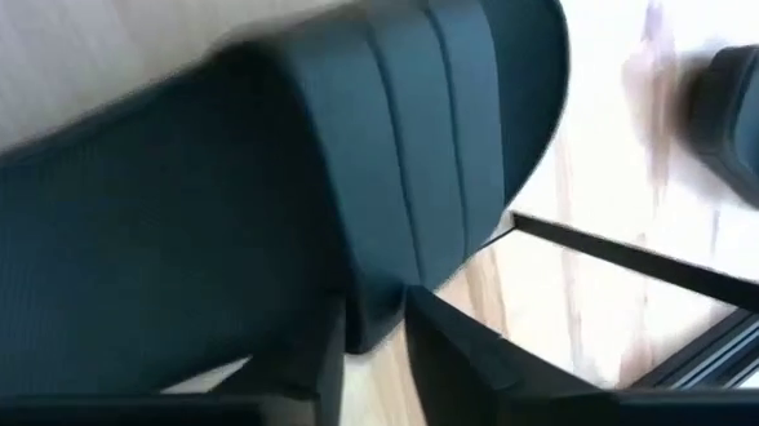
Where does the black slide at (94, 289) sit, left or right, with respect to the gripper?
Left, I think.
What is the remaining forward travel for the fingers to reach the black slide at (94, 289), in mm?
14 millimetres along the approach axis.
